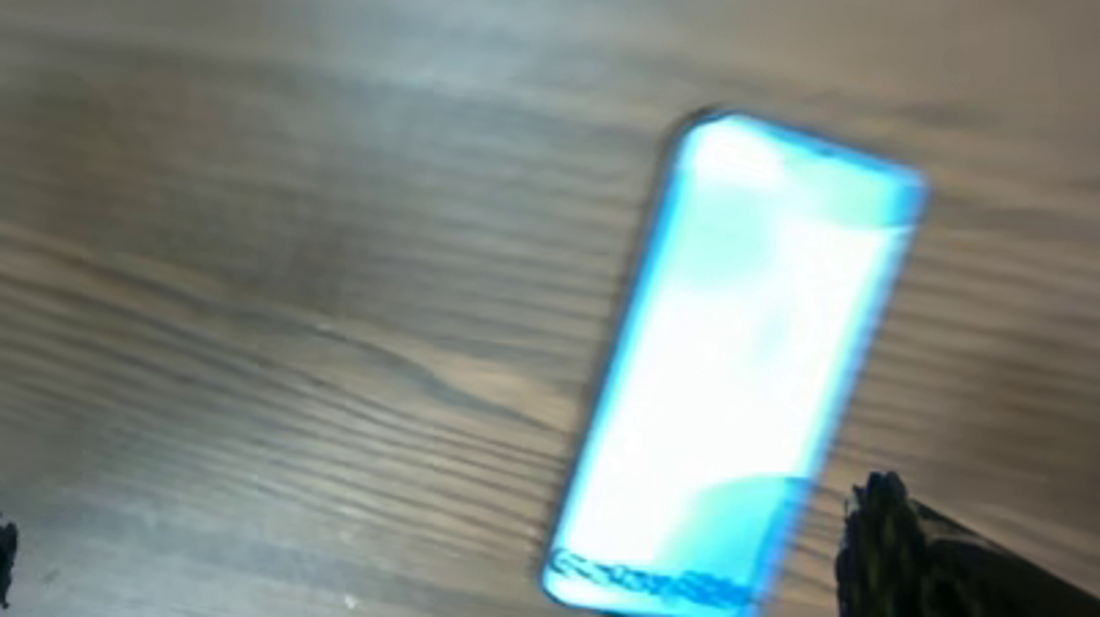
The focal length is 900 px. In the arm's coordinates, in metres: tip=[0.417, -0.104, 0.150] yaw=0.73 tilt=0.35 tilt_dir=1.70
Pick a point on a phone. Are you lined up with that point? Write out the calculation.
Phone: at (783, 218)
Going straight down, the gripper lands at: (317, 248)
Offset right in the image ≈ 0.136 m
Offset up in the image ≈ 0.007 m
Image right, in the arm's axes = (cos(yaw), sin(yaw)) = (cos(0.73), sin(0.73)) = (0.745, 0.667)
Image up, in the arm's axes = (-sin(yaw), cos(yaw)) = (-0.667, 0.745)
Move = offset right * image right + offset up * image up = 0.136 * (0.745, 0.667) + 0.007 * (-0.667, 0.745) = (0.097, 0.096) m
Goal = tip + move = (0.417, -0.104) + (0.097, 0.096) = (0.514, -0.008) m
Length of the move = sqrt(0.097^2 + 0.096^2) = 0.136 m
Lined up (within 0.02 m)? 0.136 >= 0.02, so no
